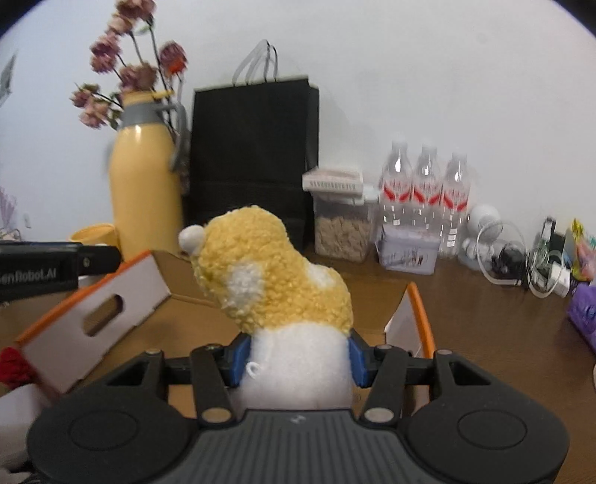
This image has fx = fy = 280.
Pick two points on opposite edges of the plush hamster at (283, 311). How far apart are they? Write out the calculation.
True span ≈ 5.7 cm
Endpoints: (239, 327), (347, 288)
Apparent span = sqrt((347 - 239)^2 + (327 - 288)^2) = 115 px
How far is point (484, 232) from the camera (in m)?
0.455
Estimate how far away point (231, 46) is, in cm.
47.6
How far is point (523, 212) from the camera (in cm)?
47.0
